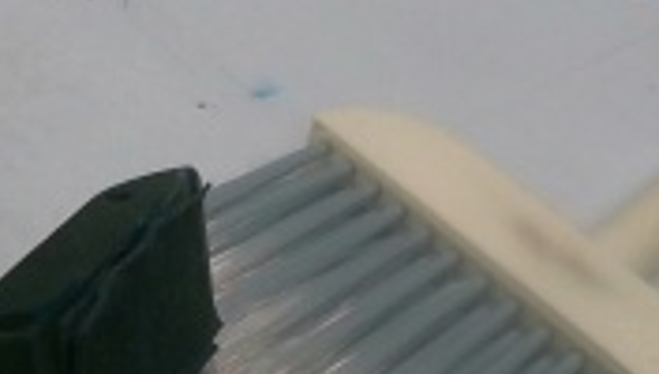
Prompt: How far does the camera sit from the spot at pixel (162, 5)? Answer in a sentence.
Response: The spot at pixel (162, 5) sits about 29.1 cm away.

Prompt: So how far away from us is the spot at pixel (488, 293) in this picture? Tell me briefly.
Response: Depth: 19.3 cm.

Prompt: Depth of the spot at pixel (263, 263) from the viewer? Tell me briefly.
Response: Close to 18.8 cm.

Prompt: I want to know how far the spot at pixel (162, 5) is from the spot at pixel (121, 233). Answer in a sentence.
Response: It's about 21.9 cm.

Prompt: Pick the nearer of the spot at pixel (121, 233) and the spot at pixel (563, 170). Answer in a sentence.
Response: That would be the spot at pixel (121, 233).

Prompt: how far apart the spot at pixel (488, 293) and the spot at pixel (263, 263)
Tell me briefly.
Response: Roughly 5.4 cm.

